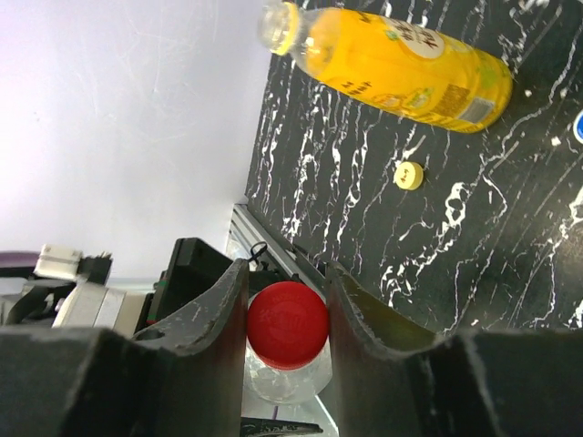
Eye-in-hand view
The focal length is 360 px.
Sideways adjustment for the yellow cap at (x=410, y=172), in inches? A rough figure will do. 5 inches right
Left or right of the gripper: the orange juice bottle at (x=412, y=72)? right
Report fingertip-to-red cap at (x=288, y=314) range. (in inches) A rough figure will do. 1 inch
Work out how far the yellow cap at (x=410, y=172) is from the camera's viewpoint. (in inches) A rough figure will do. 15 inches
